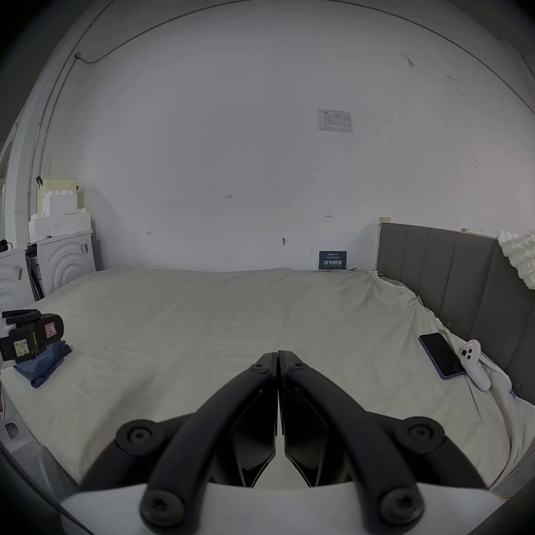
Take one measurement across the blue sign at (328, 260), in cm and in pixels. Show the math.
Physical size ≈ 17.5 cm
Endpoints: (319, 260), (346, 260)
Size in the image = 346 − 319 = 27 px
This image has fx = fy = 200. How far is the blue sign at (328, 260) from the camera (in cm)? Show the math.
Depth = focal length × physical size / size in the image = 200 × 17.5 / 27 = 129.6 cm
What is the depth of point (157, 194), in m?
1.148
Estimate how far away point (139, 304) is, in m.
0.660
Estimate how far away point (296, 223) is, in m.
1.174
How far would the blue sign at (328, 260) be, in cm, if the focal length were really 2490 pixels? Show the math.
Depth = focal length × physical size / size in the image = 2490 × 17.5 / 27 = 1613.9 cm
